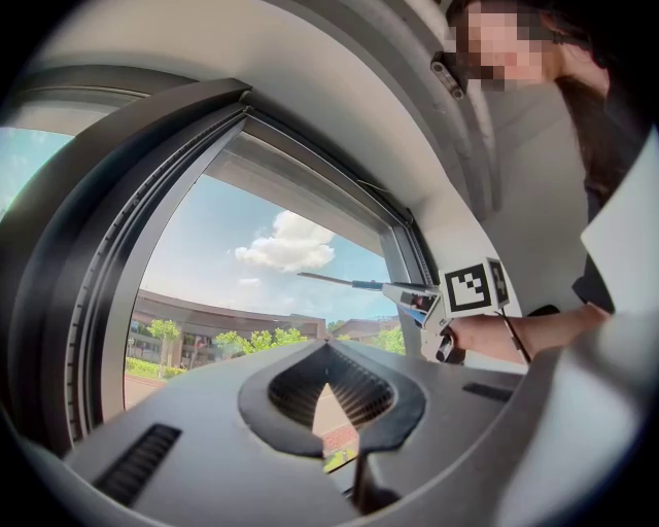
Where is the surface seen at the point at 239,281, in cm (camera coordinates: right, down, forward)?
(-20.1, 4.0, 33.5)

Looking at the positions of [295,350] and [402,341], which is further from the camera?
[402,341]

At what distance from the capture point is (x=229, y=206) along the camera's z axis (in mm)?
354

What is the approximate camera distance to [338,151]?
16.47 inches

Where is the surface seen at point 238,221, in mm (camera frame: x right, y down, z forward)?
(-225, -111, 363)

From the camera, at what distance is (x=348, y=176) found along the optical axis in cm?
45.5

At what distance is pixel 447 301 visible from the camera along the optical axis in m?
0.164

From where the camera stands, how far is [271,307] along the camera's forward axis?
366 millimetres

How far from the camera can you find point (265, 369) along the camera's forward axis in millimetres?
65

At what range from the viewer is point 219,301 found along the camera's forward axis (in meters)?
0.296

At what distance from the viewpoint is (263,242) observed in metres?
0.395

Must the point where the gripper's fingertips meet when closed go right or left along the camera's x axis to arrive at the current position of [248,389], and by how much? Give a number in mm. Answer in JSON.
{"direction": "left", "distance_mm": 39}

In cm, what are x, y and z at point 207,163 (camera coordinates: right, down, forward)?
(-22.2, -19.1, 21.9)

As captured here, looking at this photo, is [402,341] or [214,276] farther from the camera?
[402,341]

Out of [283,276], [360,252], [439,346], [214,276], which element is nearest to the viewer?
[439,346]

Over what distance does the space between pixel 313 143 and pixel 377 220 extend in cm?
47.1

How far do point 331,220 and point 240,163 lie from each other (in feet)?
1.173

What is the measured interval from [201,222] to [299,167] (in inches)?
13.73

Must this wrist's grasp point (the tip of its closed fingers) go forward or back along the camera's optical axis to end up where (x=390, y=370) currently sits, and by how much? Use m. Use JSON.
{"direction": "back", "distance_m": 0.046}

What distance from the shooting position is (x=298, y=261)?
1.464ft

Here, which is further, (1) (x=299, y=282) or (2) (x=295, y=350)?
(1) (x=299, y=282)

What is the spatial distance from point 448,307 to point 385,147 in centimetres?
59.2

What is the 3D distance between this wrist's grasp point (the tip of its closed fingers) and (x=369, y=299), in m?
0.500

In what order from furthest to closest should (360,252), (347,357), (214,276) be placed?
(360,252) > (214,276) > (347,357)

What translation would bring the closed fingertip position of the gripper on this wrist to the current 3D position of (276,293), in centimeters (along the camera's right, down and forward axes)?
(-13.3, 2.2, 27.4)

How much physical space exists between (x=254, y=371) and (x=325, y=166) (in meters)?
0.521

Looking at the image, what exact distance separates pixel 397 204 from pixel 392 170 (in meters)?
0.150
